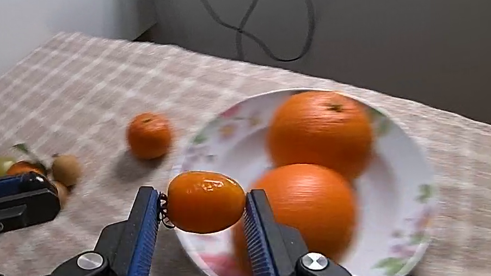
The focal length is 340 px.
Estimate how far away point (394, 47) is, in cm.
51.9
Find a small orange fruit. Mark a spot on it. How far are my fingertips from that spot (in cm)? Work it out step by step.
Where the fingertips would meet: pixel (200, 204), depth ≈ 12.9 cm
Small orange fruit: pixel (206, 202), depth ≈ 11.2 cm
Forward = object depth - fingertip depth = 11.2 - 12.9 = -1.7 cm
Right of the fingertips ≈ 0.2 cm
Down from the fingertips ≈ -0.6 cm
Straight-line distance = sqrt(forward^2 + right^2 + down^2) = sqrt((-1.7)^2 + 0.2^2 + (-0.6)^2) = 1.8 cm
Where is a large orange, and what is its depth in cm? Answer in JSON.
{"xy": [324, 129], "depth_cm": 19.4}
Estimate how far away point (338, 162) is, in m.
0.190
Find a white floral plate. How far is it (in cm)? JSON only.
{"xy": [396, 188], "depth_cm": 19.8}
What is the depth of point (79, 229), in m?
0.236
